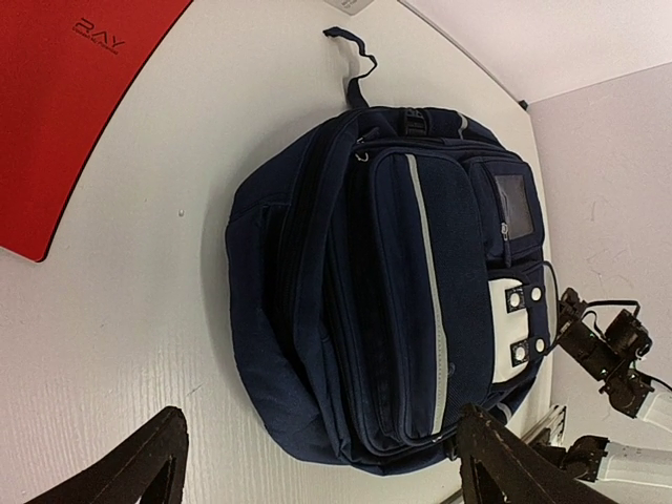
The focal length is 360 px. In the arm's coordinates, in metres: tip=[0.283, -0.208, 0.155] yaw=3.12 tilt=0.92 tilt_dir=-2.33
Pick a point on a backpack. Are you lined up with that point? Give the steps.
Backpack: at (385, 238)
Where the gripper would land if lowered straight down: (171, 358)
Error right in the picture ≈ 0.112 m
Error up in the picture ≈ 0.080 m
Picture right, in the arm's axes = (cos(yaw), sin(yaw)) = (cos(3.12), sin(3.12)) = (-1.000, 0.022)
Picture up, in the arm's axes = (-sin(yaw), cos(yaw)) = (-0.022, -1.000)
Move = error right × picture right + error up × picture up = 0.112 × (-1.000, 0.022) + 0.080 × (-0.022, -1.000) = (-0.114, -0.078) m
New position = tip + move = (0.283, -0.208) + (-0.114, -0.078) = (0.169, -0.286) m
Distance to move = √((-0.114)² + (-0.078)²) = 0.138 m
Lined up (within 0.02 m)? 0.138 ≥ 0.02, so no
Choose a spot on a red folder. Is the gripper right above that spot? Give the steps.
Red folder: at (74, 55)
Where the gripper would land if lowered straight down: (171, 358)
Error right in the picture ≈ -0.097 m
Error up in the picture ≈ 0.192 m
Picture right, in the arm's axes = (cos(yaw), sin(yaw)) = (cos(3.12), sin(3.12)) = (-1.000, 0.022)
Picture up, in the arm's axes = (-sin(yaw), cos(yaw)) = (-0.022, -1.000)
Move = error right × picture right + error up × picture up = -0.097 × (-1.000, 0.022) + 0.192 × (-0.022, -1.000) = (0.093, -0.194) m
New position = tip + move = (0.283, -0.208) + (0.093, -0.194) = (0.376, -0.402) m
Distance to move = √(0.093² + (-0.194)²) = 0.215 m
Lined up (within 0.02 m)? 0.215 ≥ 0.02, so no
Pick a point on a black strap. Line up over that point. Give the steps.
Black strap: at (355, 100)
Where the gripper would land if lowered straight down: (171, 358)
Error right in the picture ≈ 0.158 m
Error up in the picture ≈ 0.239 m
Picture right, in the arm's axes = (cos(yaw), sin(yaw)) = (cos(3.12), sin(3.12)) = (-1.000, 0.022)
Picture up, in the arm's axes = (-sin(yaw), cos(yaw)) = (-0.022, -1.000)
Move = error right × picture right + error up × picture up = 0.158 × (-1.000, 0.022) + 0.239 × (-0.022, -1.000) = (-0.163, -0.236) m
New position = tip + move = (0.283, -0.208) + (-0.163, -0.236) = (0.120, -0.444) m
Distance to move = √((-0.163)² + (-0.236)²) = 0.287 m
Lined up before moving (within 0.02 m)? 0.287 ≥ 0.02, so no
